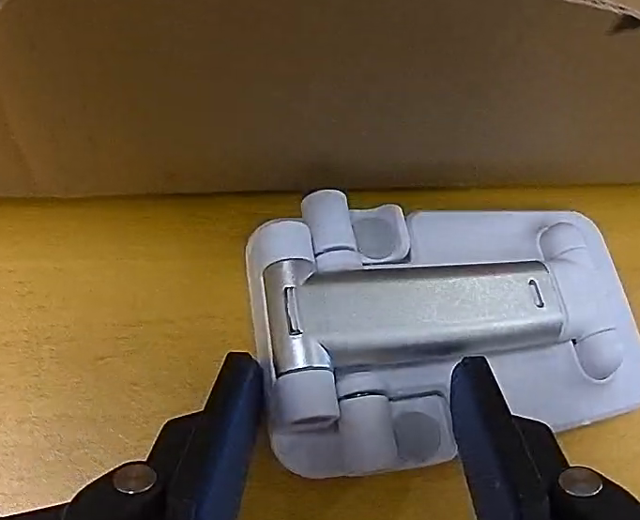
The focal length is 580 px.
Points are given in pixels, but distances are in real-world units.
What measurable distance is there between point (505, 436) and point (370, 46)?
71mm

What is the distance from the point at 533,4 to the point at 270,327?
0.264ft

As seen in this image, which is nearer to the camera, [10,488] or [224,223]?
[10,488]

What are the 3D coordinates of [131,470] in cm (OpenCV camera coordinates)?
(-2.9, 3.3, 8.3)

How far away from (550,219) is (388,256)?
0.053m

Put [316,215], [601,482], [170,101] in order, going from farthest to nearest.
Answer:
[316,215] > [170,101] > [601,482]

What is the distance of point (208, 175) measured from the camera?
13.5 cm

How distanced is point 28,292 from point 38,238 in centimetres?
1.5

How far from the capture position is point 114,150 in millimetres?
118

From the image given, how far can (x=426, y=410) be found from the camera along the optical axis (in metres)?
0.122

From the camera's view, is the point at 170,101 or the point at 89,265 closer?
the point at 170,101

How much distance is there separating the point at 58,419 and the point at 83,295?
1.21 inches

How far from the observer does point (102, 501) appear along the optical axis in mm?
75

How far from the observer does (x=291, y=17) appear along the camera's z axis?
0.085 metres

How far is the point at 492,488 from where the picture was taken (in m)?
0.085

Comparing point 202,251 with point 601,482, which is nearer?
point 601,482

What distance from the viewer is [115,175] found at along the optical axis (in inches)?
5.03

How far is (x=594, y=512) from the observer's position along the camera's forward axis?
0.070m

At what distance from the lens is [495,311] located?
4.98 inches

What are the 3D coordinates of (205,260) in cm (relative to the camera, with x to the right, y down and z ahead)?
(-2.9, 0.0, 14.3)

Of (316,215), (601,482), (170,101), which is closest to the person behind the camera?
(601,482)

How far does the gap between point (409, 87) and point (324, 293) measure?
4.5cm

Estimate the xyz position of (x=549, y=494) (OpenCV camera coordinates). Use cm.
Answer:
(3.4, 3.6, 7.7)
